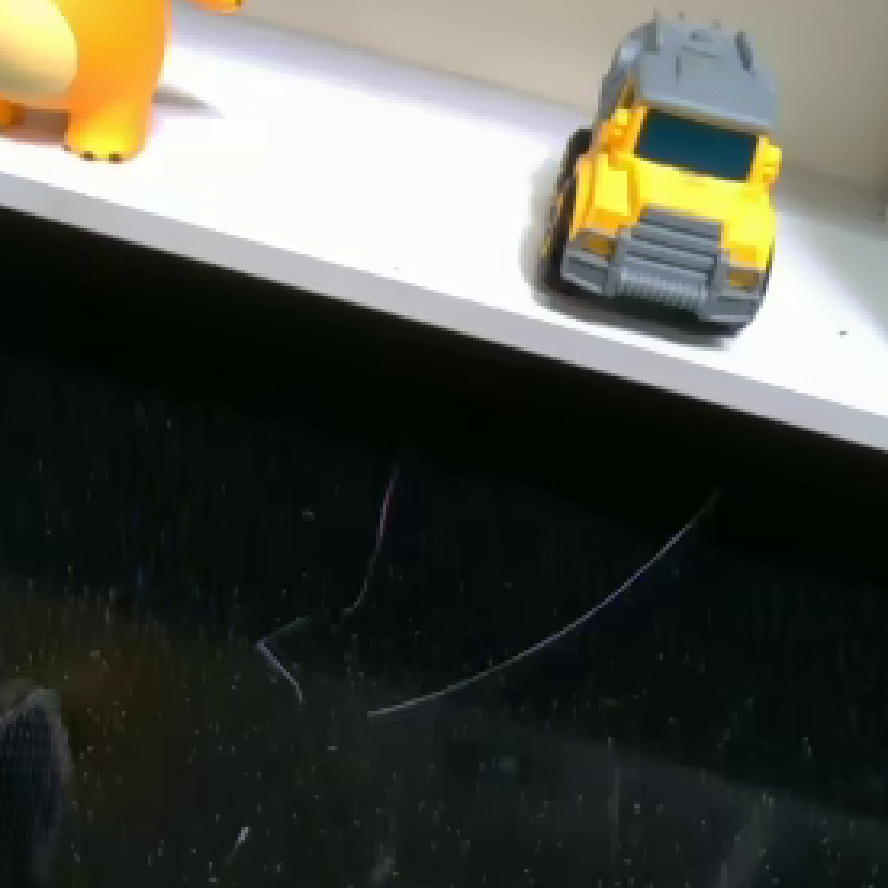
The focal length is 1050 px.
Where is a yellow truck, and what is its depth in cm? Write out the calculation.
Position in the image: (664, 204)
Opposite edges: (646, 305), (709, 26)
Apparent size = √((709 - 646)² + (305 - 26)²) = 286 px
Real size ≈ 7.9 cm
Depth = focal length × real size / apparent size = 1050 × 7.9 / 286 = 29.0 cm
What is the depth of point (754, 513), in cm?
40.6
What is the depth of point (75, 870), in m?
0.234
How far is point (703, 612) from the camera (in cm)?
35.4
